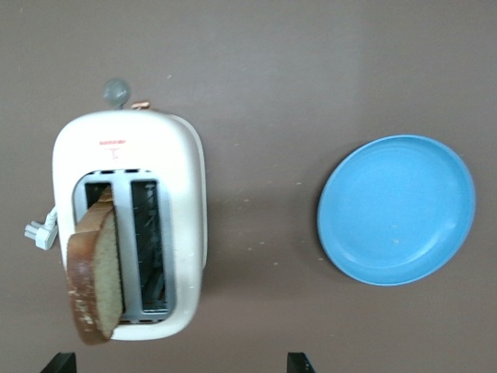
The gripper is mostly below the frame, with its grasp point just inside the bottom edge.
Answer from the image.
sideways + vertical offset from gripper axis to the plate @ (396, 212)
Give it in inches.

10.4 right, 2.0 up

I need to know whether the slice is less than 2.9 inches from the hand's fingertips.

no

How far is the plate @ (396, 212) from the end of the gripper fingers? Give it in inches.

16.2

